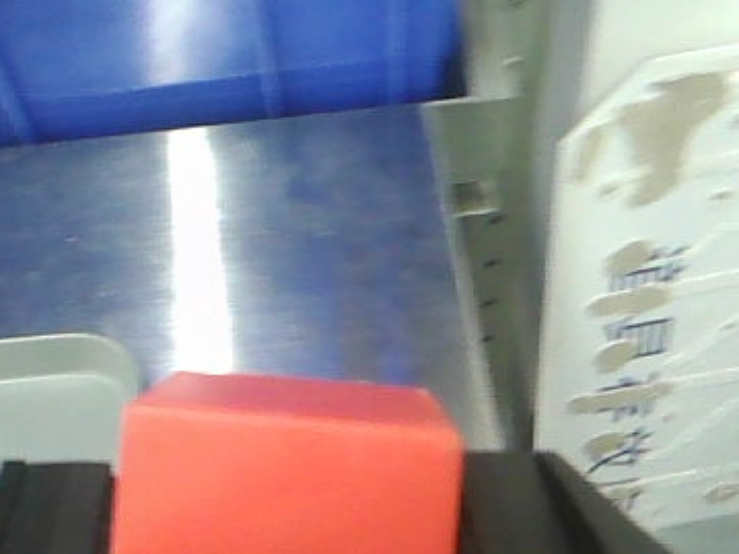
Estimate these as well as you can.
The white plate at <700, 303> lies at roughly 0.95 m from the camera.
Looking through the camera, point <412, 404> is about 0.11 m away.
From where the picture was taken, point <71, 454> is about 0.39 m away.
